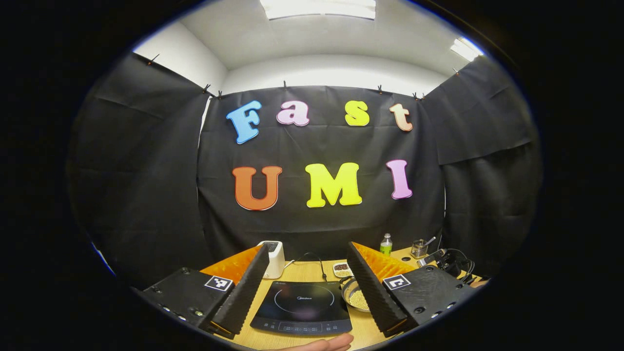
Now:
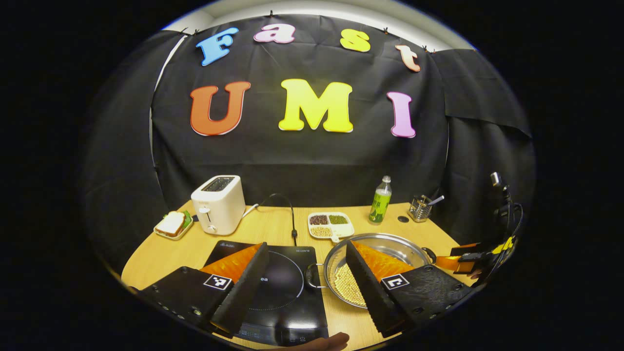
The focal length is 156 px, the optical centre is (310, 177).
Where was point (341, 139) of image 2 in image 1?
[353, 208]
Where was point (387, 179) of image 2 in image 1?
[387, 235]
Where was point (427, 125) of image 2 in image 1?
[423, 180]
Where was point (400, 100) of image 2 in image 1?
[397, 167]
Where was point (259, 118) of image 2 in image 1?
[292, 198]
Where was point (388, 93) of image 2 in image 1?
[387, 163]
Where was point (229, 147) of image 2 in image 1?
[269, 219]
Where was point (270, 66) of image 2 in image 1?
[295, 151]
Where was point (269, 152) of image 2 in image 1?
[301, 223]
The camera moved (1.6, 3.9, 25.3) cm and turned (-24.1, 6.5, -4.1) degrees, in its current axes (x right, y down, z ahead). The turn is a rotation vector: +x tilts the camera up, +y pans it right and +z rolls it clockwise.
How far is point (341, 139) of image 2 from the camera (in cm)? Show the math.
Same point in image 1: (353, 208)
Lens distortion: too large to triangulate
Depth ≈ 70.4 cm
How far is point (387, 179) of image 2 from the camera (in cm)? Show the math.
Same point in image 1: (387, 235)
Lens distortion: too large to triangulate
Depth ≈ 49.1 cm
